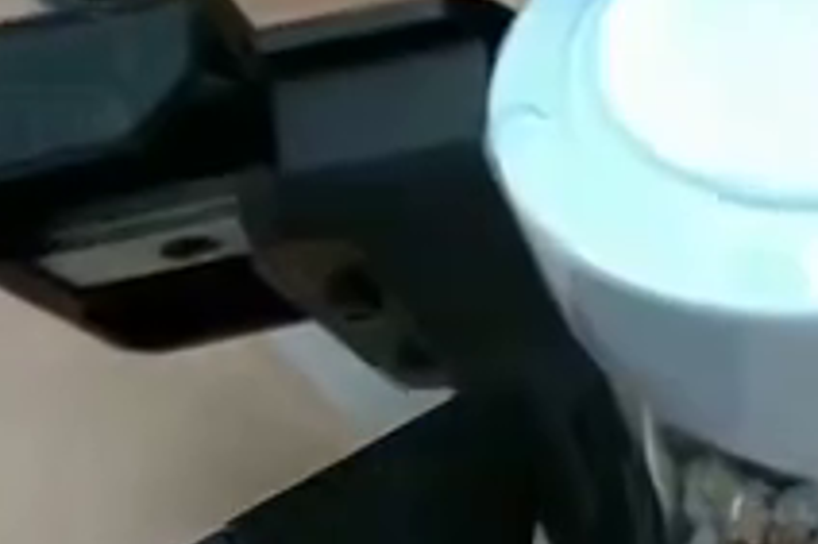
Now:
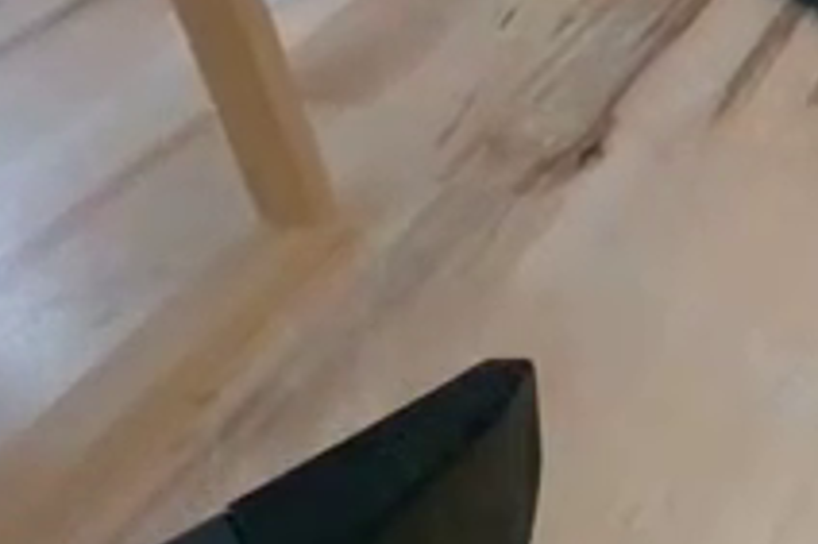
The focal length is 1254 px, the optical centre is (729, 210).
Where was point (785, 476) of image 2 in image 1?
out of view
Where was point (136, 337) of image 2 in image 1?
out of view
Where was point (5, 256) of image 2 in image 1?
out of view
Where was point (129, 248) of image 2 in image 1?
out of view
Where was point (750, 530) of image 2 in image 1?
out of view
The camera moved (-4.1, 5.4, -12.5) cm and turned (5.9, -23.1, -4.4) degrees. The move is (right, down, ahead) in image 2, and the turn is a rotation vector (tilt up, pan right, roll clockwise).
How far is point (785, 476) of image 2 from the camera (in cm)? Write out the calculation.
Match in image 1: out of view, so can't triangulate
Depth: about 23.7 cm
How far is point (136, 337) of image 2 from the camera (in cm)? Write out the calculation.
Match in image 1: out of view, so can't triangulate
Depth: about 29.6 cm
